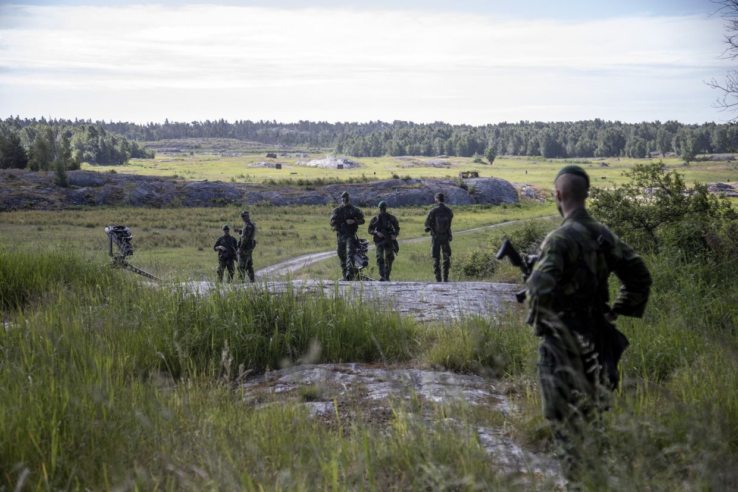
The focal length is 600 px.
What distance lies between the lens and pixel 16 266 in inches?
299

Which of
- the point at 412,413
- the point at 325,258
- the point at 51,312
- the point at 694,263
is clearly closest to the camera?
the point at 412,413

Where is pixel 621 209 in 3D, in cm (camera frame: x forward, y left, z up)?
(1157, -487, 71)

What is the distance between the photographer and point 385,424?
4.01 m

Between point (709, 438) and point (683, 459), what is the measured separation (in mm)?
345

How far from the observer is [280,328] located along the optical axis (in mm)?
6297

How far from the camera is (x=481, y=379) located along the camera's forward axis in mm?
5340

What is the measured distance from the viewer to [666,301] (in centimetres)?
714

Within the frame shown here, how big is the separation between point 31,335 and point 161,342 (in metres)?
1.07

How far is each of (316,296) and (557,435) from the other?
4.20m

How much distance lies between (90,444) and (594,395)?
9.19 feet

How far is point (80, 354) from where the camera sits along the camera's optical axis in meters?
4.54

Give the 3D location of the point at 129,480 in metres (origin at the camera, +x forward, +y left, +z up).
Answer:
(2.85, 1.14, -1.11)

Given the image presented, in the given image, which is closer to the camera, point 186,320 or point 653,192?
point 186,320

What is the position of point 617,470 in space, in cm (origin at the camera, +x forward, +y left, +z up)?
(268, -111, -100)

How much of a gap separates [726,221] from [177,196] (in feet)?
181

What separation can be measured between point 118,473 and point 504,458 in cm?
209

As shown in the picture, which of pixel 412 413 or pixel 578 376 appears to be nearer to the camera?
pixel 578 376

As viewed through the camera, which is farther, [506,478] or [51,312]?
[51,312]

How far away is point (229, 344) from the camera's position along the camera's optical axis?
222 inches

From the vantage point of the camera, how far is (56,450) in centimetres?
311

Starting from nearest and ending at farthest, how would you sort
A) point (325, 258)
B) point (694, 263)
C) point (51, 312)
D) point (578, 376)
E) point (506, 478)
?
1. point (506, 478)
2. point (578, 376)
3. point (51, 312)
4. point (694, 263)
5. point (325, 258)

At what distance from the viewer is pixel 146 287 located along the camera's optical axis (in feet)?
23.8
